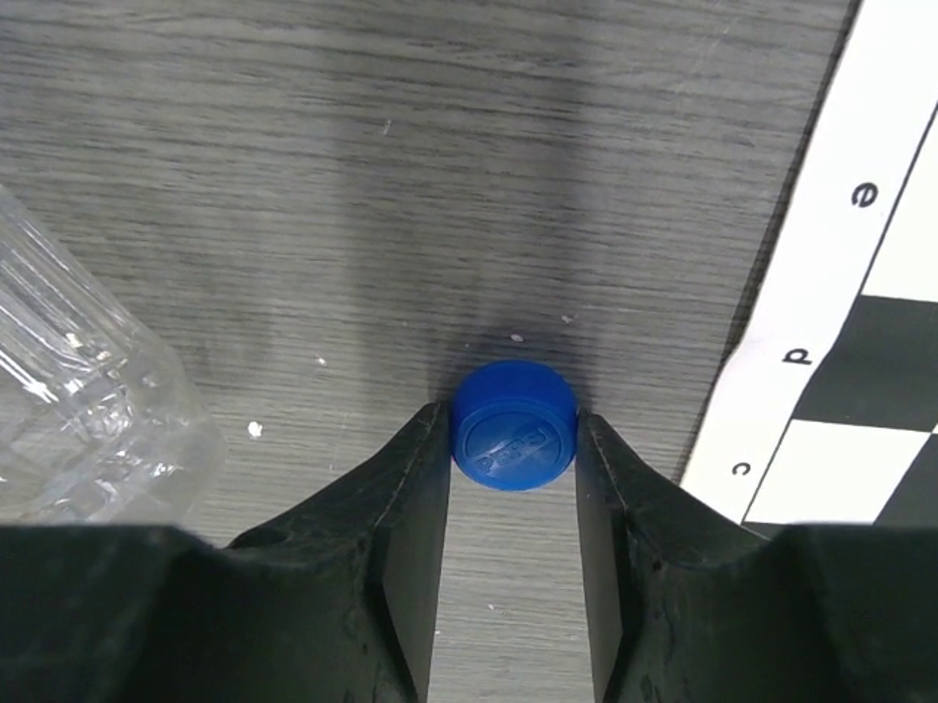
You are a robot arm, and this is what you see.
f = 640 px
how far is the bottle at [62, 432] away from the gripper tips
4.4 inches
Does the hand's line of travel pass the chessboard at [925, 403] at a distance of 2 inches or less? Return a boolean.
false
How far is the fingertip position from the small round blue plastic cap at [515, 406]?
0.5 inches
